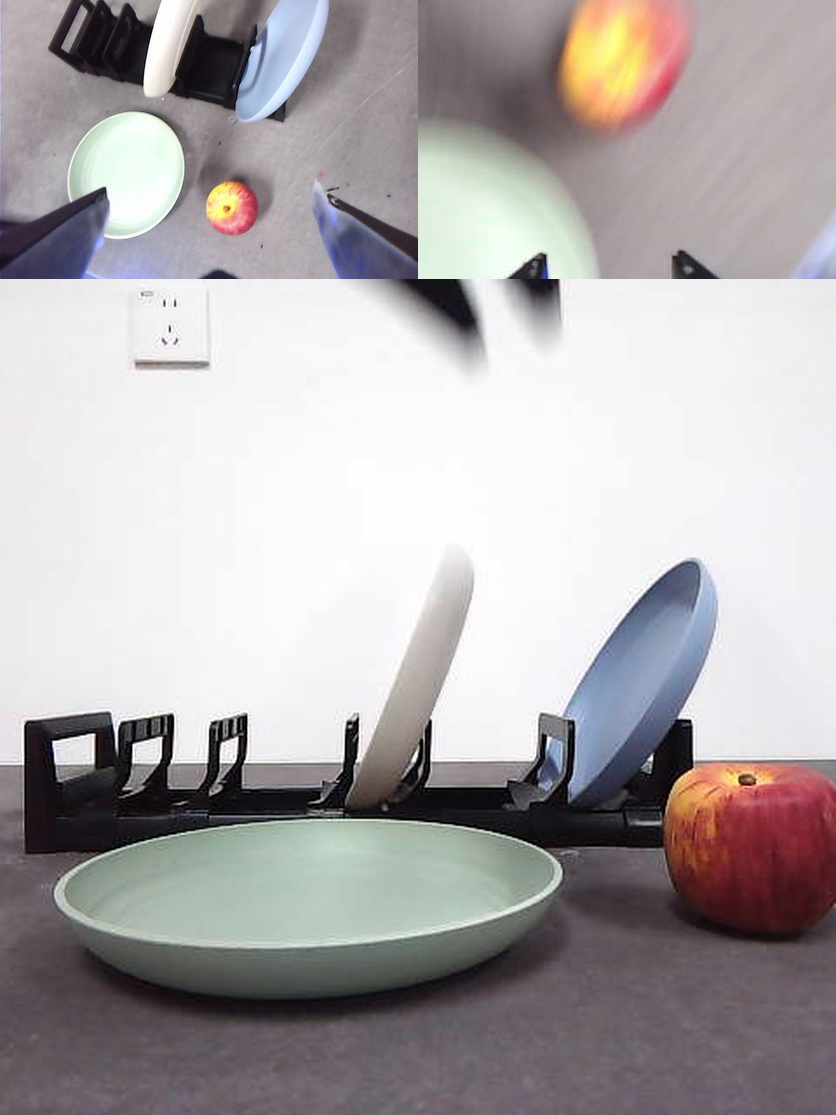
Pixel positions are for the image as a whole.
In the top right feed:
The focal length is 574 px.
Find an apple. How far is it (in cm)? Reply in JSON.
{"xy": [621, 51], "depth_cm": 31.2}
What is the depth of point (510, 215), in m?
0.344
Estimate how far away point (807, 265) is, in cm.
35.7
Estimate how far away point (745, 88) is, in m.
0.377
